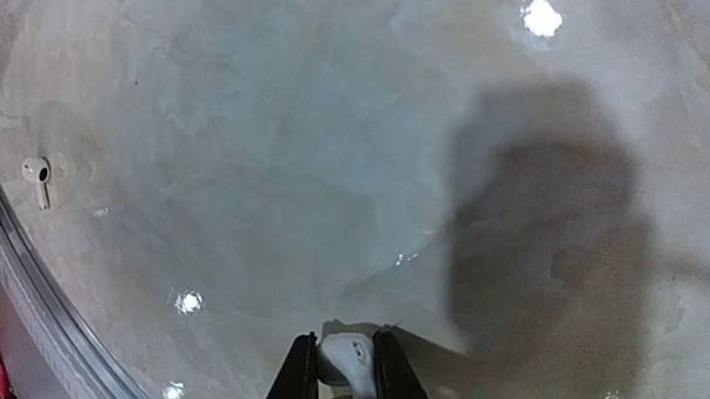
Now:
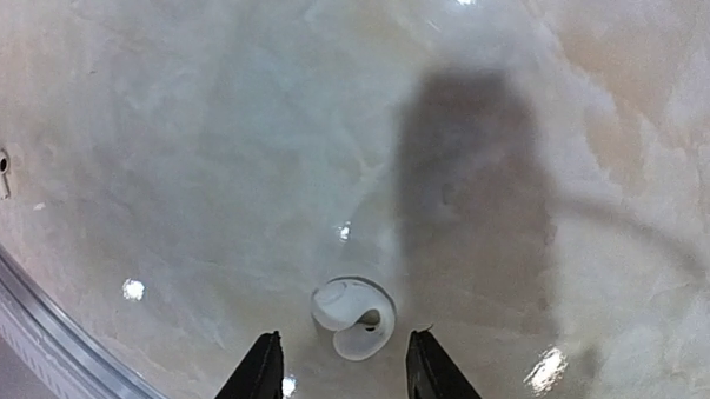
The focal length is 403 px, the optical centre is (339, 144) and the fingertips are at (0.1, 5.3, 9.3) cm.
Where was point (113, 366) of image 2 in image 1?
[134, 393]
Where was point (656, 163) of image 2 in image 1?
out of view
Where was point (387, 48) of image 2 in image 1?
[493, 70]
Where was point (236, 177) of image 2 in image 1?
[291, 221]
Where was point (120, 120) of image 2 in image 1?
[163, 140]
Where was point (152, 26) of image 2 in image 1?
[203, 32]
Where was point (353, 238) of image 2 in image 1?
[425, 309]
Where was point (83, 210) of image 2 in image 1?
[118, 233]
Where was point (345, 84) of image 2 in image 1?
[437, 114]
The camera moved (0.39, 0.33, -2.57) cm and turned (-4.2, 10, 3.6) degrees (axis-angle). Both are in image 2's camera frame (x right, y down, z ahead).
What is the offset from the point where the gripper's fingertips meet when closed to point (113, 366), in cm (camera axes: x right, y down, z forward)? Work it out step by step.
Match in image 1: (134, 393)
Lens distortion: too large to triangulate
Depth ≈ 18.2 cm
Right of the camera ≈ -13.1 cm
Down from the camera ≈ 12.8 cm
Offset = (right, down, depth) − fingertips = (-13.1, 12.8, 18.2) − (0.1, 5.3, 9.3) = (-13.2, 7.5, 8.9) cm
Would closing now pinch that exact spot? no
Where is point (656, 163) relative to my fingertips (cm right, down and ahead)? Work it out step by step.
Match in image 1: out of view, so can't triangulate
Depth ≈ 8.7 cm
Right of the camera ≈ 8.8 cm
Down from the camera ≈ 0.5 cm
Offset = (right, down, depth) − fingertips = (8.8, 0.5, 8.7) − (0.1, 5.3, 9.3) = (8.7, -4.8, -0.6) cm
Would closing now pinch that exact spot? no
